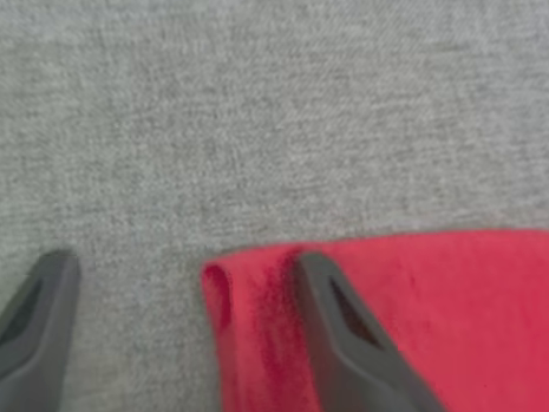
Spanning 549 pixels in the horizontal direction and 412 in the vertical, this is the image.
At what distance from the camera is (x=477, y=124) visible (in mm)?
118

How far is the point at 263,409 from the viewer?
97 mm

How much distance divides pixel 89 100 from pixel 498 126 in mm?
78

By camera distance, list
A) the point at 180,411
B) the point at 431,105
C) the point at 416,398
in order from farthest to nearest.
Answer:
the point at 431,105
the point at 180,411
the point at 416,398

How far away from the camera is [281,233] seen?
0.344 feet

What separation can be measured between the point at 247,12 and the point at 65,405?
79 mm

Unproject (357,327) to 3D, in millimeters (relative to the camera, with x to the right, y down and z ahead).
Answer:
(12, 18, 88)

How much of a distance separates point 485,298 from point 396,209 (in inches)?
0.90

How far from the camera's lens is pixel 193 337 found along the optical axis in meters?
0.098

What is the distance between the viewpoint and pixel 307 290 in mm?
94

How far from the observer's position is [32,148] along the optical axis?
0.321ft

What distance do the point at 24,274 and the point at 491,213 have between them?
0.086m

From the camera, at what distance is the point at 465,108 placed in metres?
0.118

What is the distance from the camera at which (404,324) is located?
0.106m

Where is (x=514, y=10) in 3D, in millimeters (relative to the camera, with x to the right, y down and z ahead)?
(48, -40, 125)

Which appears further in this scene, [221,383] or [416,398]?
[221,383]

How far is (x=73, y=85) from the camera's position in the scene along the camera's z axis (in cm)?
10.2

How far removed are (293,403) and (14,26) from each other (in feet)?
0.275

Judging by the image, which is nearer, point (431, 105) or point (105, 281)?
point (105, 281)

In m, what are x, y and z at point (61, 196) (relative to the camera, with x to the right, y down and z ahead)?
(-0.037, -0.002, 0.097)

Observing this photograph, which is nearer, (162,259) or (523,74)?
(162,259)

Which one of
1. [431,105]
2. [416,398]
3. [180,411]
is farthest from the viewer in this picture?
[431,105]

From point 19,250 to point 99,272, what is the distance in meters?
0.014
